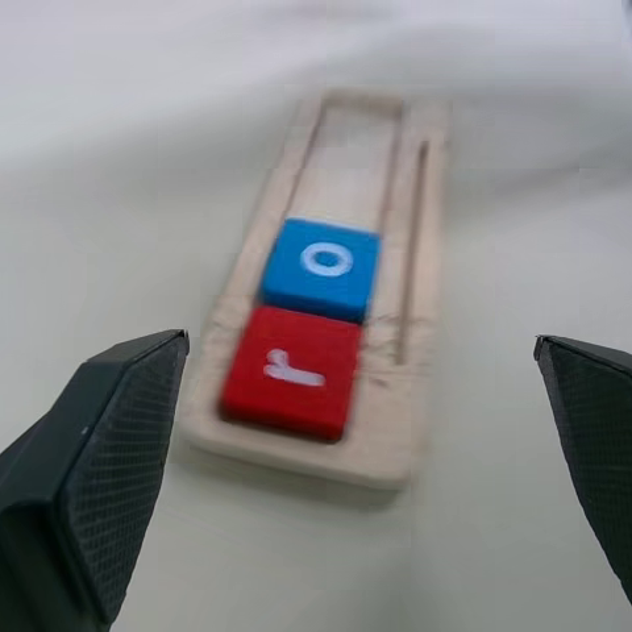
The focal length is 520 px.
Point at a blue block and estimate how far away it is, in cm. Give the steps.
Location: (321, 263)
Endpoints: (269, 259), (372, 279)
Size in the image = √((372 - 269)² + (279 - 259)²) = 105 px
Real size ≈ 2.9 cm
Depth = focal length · real size / size in the image = 520 · 2.9 / 105 = 14.4 cm
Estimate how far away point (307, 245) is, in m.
0.149
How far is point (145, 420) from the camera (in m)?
0.078
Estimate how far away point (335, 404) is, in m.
0.117
